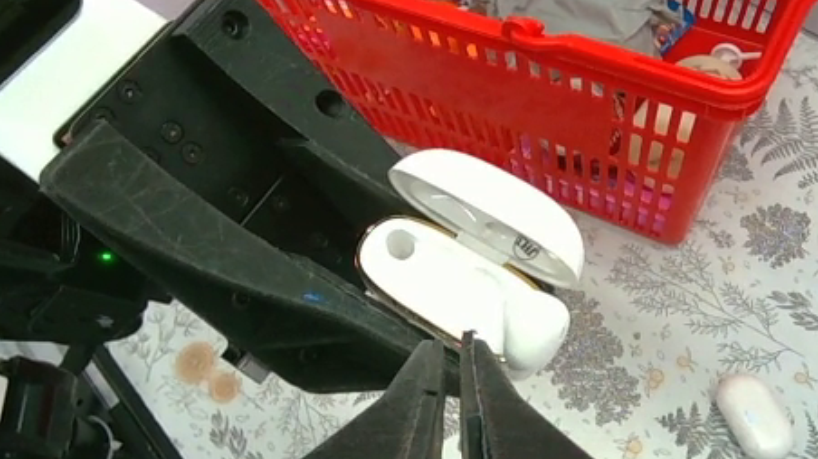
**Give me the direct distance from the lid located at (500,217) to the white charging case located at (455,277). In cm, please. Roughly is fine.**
2 cm

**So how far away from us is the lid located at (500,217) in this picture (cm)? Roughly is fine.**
16 cm

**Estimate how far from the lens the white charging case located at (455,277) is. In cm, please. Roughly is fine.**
17 cm

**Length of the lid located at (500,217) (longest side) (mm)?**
50 mm

